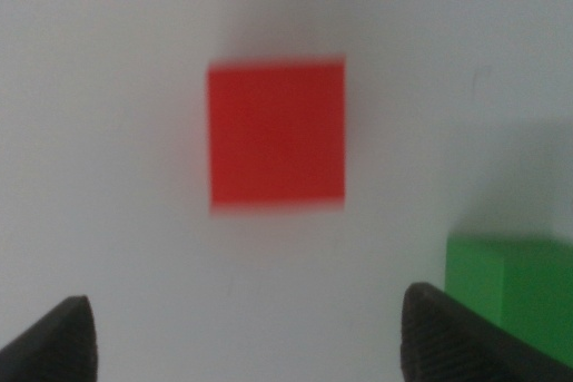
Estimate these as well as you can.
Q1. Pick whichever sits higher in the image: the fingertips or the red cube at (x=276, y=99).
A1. the red cube at (x=276, y=99)

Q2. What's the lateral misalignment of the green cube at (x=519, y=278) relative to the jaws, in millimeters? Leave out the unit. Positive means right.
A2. 102

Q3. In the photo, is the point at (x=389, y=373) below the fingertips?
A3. yes

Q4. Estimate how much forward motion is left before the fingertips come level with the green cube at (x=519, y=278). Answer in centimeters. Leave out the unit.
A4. 6.4

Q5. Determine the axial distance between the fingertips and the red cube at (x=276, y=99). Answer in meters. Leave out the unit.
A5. 0.079

